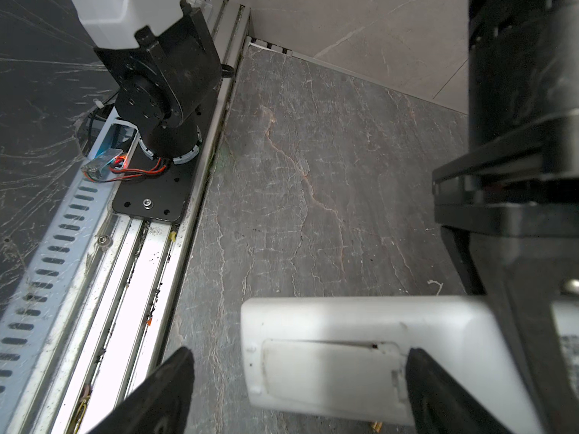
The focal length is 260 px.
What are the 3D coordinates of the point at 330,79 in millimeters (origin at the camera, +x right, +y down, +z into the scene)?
(77, -237, 464)

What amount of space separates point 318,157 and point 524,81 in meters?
0.316

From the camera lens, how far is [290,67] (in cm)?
45.2

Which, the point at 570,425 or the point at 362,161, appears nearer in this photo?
the point at 570,425

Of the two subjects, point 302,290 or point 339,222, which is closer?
point 302,290

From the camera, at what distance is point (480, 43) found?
0.091m

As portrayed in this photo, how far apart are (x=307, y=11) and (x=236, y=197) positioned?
387 mm

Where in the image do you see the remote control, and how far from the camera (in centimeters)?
(347, 320), 10.9 centimeters

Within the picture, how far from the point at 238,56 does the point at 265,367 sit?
456 mm

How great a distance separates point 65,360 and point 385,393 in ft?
0.892

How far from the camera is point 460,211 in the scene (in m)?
0.095

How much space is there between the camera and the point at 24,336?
0.764ft

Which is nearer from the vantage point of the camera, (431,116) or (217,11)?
(217,11)

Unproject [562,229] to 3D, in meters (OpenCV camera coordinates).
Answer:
(0.074, 0.003, 0.066)

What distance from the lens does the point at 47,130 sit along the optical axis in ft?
1.002

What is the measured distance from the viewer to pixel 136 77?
203 millimetres

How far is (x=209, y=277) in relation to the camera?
0.287 m

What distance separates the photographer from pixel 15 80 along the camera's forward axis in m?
0.319

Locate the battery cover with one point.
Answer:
(328, 373)
